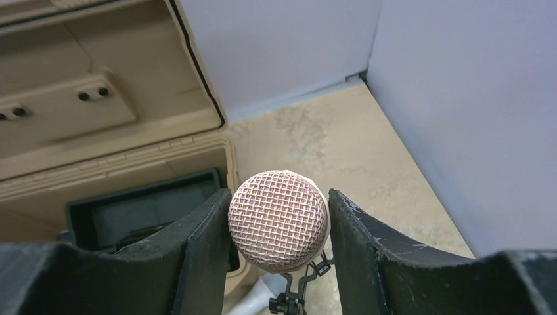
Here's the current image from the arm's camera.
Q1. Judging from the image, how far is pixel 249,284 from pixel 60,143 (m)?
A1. 0.393 meters

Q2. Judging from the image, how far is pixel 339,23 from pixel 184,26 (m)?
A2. 0.384 meters

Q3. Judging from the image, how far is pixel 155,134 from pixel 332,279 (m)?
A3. 0.396 meters

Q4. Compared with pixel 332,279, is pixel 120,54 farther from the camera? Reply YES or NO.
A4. NO

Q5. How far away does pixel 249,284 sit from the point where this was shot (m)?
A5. 0.473 meters

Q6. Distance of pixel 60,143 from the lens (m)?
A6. 0.469 meters

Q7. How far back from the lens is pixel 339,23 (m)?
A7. 0.607 meters

